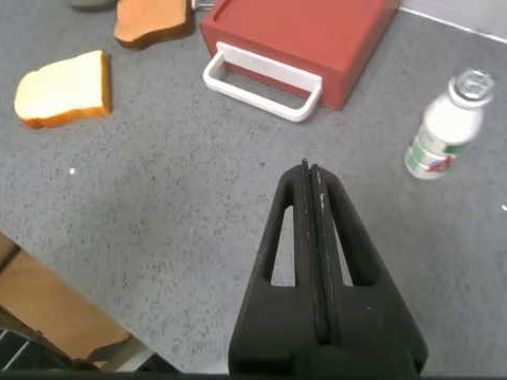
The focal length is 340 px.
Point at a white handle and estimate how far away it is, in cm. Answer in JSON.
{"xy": [245, 58], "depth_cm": 43.6}
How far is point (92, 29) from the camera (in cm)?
55.6
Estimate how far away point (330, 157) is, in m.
0.425
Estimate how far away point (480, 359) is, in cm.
32.7
